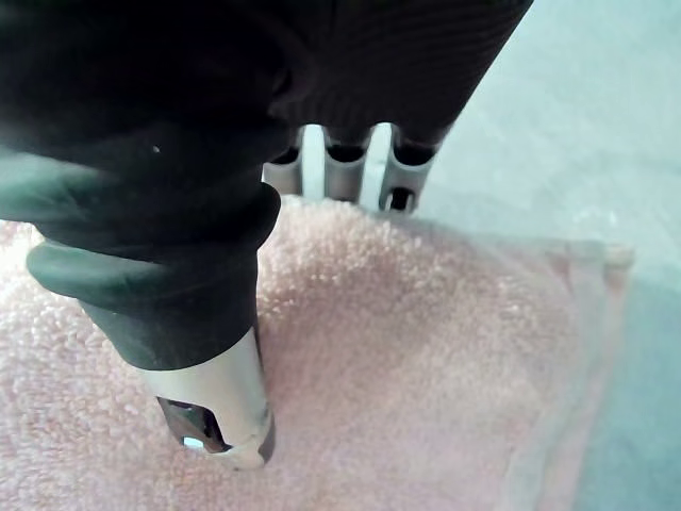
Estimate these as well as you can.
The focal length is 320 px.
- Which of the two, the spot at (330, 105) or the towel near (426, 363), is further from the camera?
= towel near (426, 363)
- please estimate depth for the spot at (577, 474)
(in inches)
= 5.8
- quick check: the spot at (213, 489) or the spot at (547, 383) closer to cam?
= spot at (213, 489)
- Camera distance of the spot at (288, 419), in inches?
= 4.8
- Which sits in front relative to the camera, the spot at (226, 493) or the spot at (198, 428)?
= spot at (198, 428)
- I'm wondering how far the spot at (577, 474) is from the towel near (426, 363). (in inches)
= 3.8
